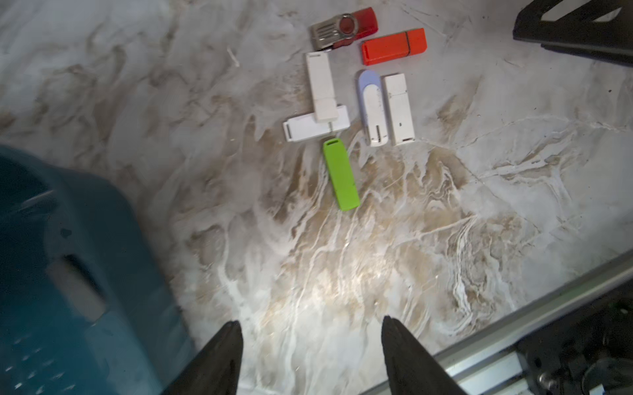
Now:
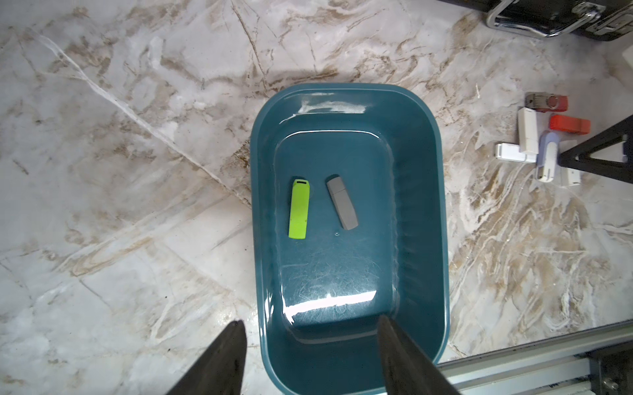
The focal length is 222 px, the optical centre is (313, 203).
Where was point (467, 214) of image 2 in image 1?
[274, 233]
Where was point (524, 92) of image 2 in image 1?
[307, 27]
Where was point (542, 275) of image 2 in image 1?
[414, 272]
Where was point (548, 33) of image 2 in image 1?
out of view
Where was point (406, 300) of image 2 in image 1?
hidden
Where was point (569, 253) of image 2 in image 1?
[449, 228]
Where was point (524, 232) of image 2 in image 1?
[369, 225]
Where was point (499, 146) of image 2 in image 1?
[286, 125]
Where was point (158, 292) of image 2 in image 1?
out of view
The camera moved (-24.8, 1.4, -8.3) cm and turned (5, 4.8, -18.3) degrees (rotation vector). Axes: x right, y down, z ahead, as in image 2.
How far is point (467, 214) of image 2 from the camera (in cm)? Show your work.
Match in image 1: (274, 233)
Lens distortion: small
Without the rotation = (274, 233) rotated by (-5, -4.8, 18.3) degrees = (243, 236)
Disparity in x = 243 - 467 = -224 px
Pixels from centre = 243 - 313 = -70 px
Depth = (focal length * move right - pixels from centre * move ahead) / disparity = (222 * (-24.8) - (-70) * (-8.3)) / (-224) = (-5505.6 - 581) / (-224) = -6086.6 / (-224) = 27.2 cm
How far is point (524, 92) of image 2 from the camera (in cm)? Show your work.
Match in image 1: (307, 27)
Lens distortion: small, but non-square pixels can throw off triangulation
Depth: about 28.3 cm
